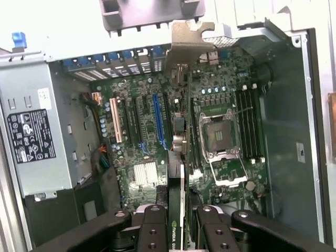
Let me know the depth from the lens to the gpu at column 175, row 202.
129 mm.

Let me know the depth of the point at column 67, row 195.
267 mm.

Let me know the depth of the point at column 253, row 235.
91 mm.

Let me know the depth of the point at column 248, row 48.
345 mm.

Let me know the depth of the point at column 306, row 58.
264 mm.

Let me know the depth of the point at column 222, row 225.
88 mm.

